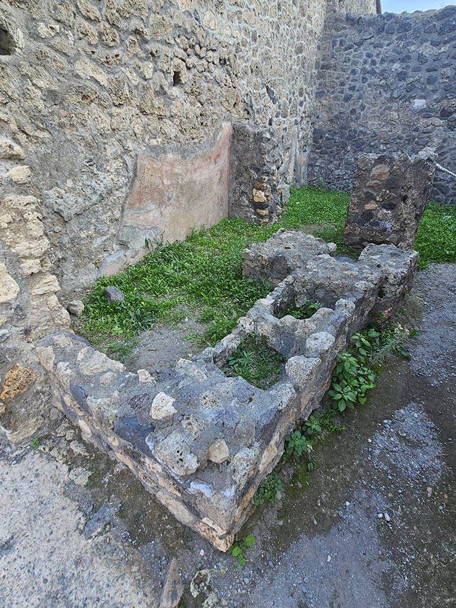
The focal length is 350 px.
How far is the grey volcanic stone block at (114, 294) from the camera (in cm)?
388.3
